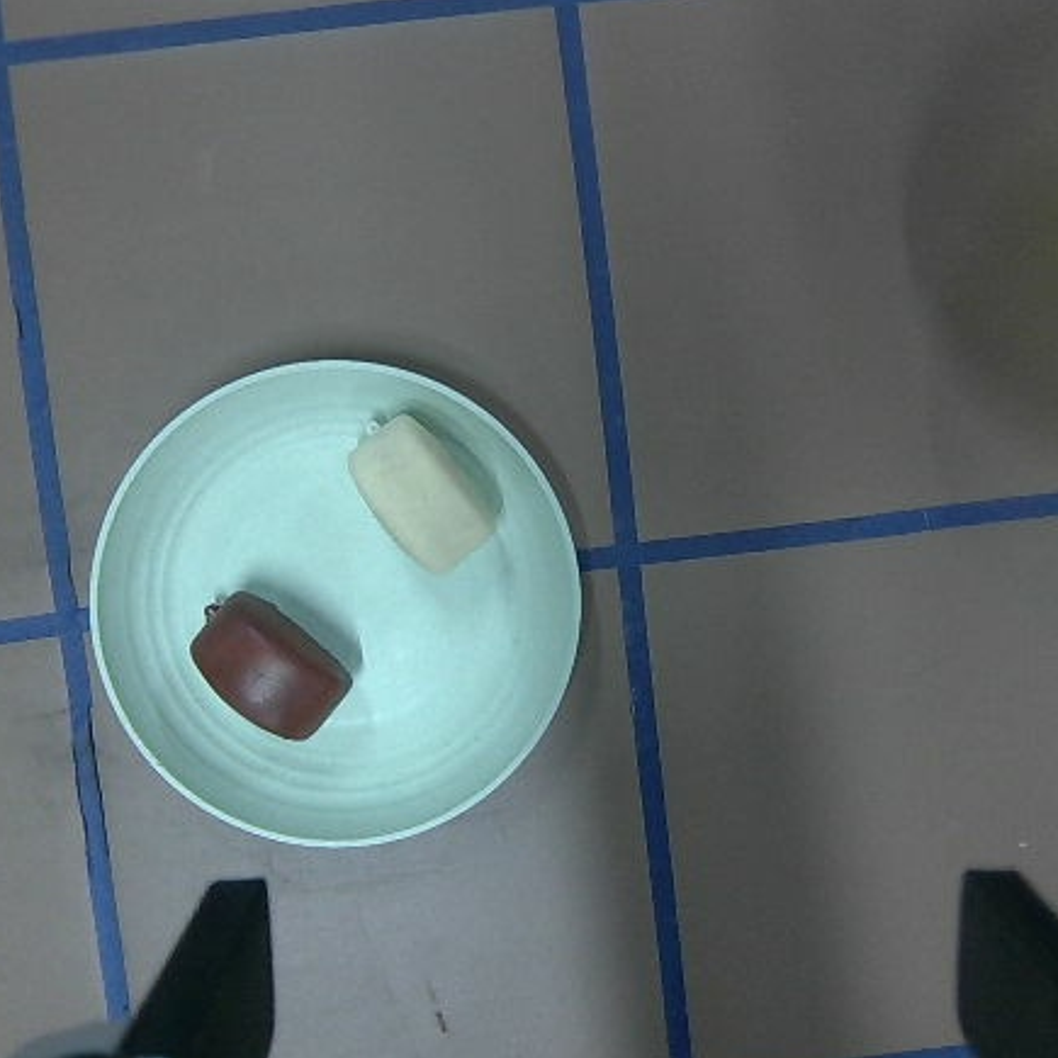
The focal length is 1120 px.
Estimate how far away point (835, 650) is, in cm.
49.3
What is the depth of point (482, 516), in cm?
45.5
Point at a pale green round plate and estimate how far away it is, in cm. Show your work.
Location: (239, 499)
Opposite edges: (118, 712), (553, 494)
Size in the image = sqrt((553 - 118)**2 + (712 - 494)**2) = 487 px
Physical size ~ 20.0 cm
Depth = focal length * physical size / size in the image = 1120 * 20.0 / 487 = 46.0 cm
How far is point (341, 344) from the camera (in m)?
0.484
